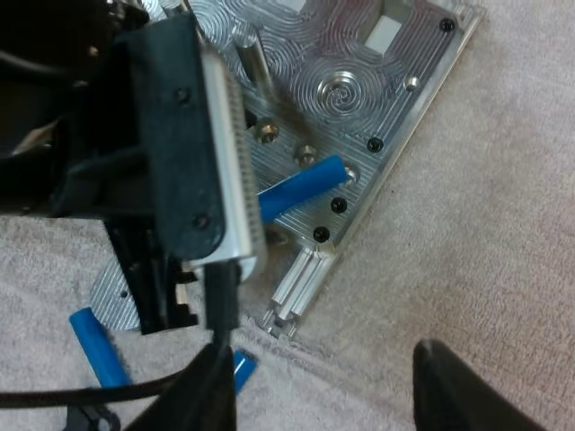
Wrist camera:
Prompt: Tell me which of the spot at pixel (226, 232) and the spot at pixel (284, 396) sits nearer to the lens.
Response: spot at pixel (226, 232)

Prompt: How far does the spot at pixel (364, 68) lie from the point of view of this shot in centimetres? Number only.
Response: 36.5

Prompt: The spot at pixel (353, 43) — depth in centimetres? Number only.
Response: 37.0

